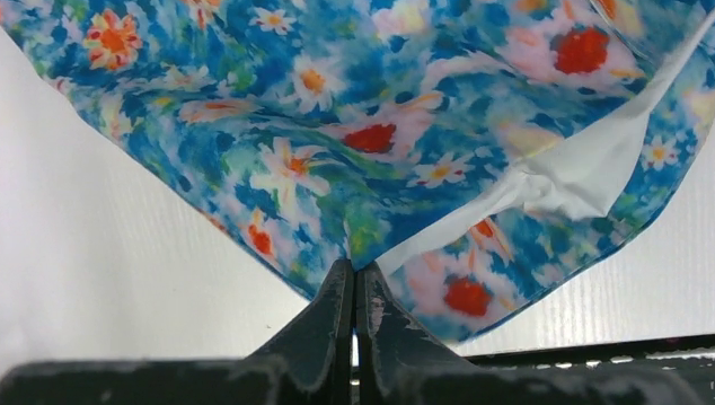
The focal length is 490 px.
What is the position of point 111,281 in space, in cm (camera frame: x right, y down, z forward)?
(-17.3, 5.5, 34.1)

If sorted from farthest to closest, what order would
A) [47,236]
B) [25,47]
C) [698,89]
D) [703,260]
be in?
[47,236]
[25,47]
[703,260]
[698,89]

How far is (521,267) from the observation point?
0.25m

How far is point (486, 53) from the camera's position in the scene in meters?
0.27

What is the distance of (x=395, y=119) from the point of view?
0.27 meters

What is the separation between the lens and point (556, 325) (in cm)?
29.5

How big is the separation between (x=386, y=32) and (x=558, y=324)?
20.2 centimetres

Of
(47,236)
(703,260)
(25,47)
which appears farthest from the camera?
(47,236)

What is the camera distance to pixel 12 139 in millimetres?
335

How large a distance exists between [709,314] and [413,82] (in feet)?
0.72

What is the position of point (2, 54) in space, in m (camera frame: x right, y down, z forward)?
(-0.237, -0.099, 0.327)

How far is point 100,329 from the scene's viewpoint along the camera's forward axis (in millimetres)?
348

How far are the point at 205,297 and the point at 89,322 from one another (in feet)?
0.31

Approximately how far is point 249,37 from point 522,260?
0.656 feet

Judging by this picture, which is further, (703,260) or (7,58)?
(7,58)

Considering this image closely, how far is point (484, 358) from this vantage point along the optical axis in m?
0.31

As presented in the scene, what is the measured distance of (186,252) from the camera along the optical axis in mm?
327

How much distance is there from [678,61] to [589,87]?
0.134 ft

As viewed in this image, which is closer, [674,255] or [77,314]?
[674,255]

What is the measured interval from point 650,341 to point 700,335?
1.11 inches

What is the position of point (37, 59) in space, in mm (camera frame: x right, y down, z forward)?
(-197, -88, 302)

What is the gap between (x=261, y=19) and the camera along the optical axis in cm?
28.5

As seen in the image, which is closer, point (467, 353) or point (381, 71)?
point (381, 71)
